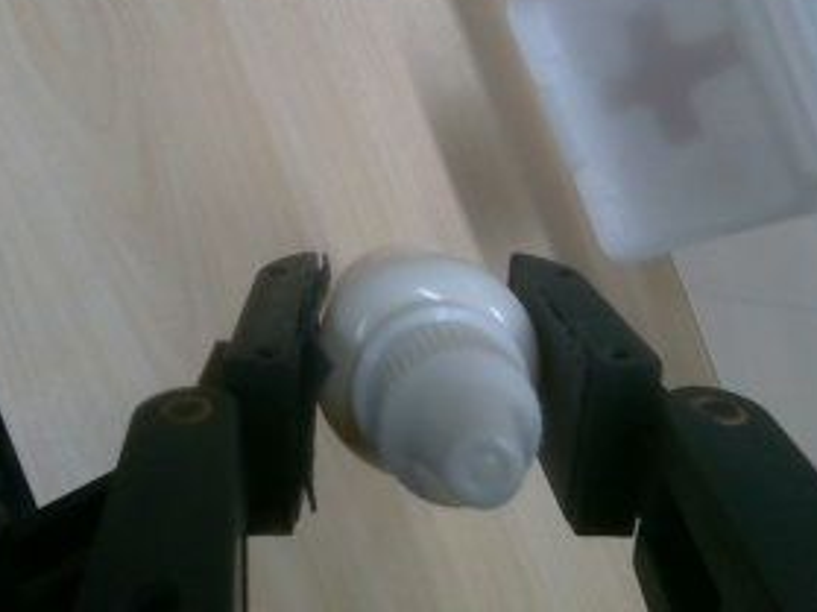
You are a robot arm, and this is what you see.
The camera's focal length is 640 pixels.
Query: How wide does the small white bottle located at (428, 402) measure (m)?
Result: 0.027 m
